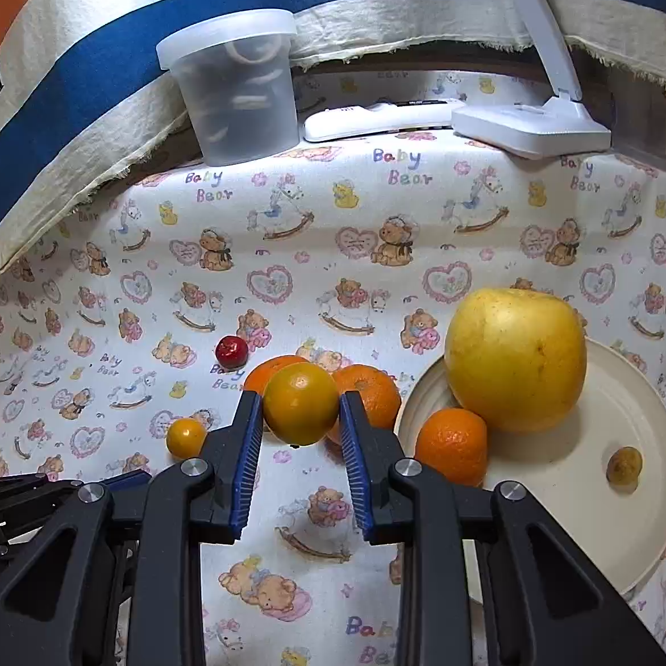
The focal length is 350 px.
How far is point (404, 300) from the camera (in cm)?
24.9
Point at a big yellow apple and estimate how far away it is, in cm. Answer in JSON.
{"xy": [517, 359], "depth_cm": 13.8}
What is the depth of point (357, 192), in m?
0.213
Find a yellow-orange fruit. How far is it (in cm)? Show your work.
Pixel: (301, 402)
Edges: (272, 374), (329, 431)
Span in the image = √((329 - 272)² + (431 - 374)²) = 81 px
Actual span ≈ 2.9 cm
Distance = focal length · actual span / span in the image = 350 · 2.9 / 81 = 12.5 cm
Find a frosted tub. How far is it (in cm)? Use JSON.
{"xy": [238, 92], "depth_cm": 20.0}
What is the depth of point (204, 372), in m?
0.276
